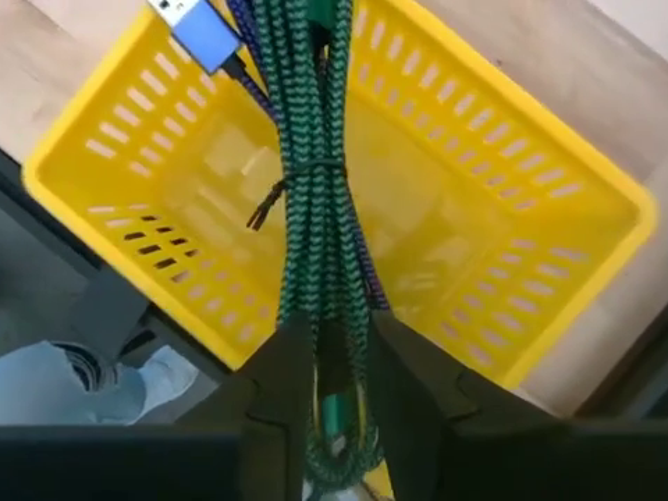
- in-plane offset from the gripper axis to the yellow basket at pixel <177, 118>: left: 0.056 meters / up: 0.043 meters
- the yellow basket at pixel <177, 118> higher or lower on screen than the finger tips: higher
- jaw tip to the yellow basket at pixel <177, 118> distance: 0.107 meters
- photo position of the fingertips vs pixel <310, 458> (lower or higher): higher
